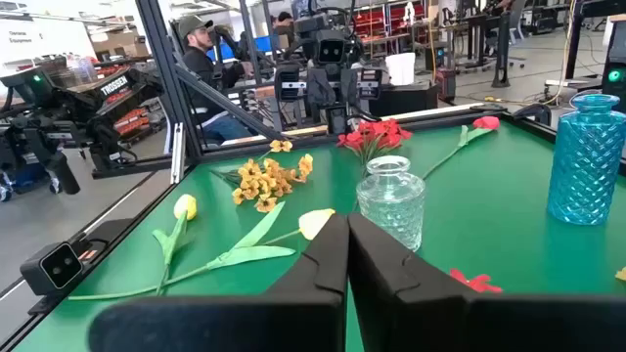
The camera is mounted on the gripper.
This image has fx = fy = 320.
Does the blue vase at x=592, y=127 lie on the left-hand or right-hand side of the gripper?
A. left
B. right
B. right

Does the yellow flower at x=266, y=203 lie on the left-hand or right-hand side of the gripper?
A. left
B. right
A. left

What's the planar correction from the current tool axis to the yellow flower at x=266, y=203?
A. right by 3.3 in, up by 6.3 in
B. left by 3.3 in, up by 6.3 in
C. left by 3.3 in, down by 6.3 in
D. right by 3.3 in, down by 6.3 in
C. left by 3.3 in, down by 6.3 in

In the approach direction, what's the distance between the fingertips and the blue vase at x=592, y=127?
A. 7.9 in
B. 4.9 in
A. 7.9 in

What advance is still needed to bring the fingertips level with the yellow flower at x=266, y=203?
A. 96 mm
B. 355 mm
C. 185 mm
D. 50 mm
B. 355 mm

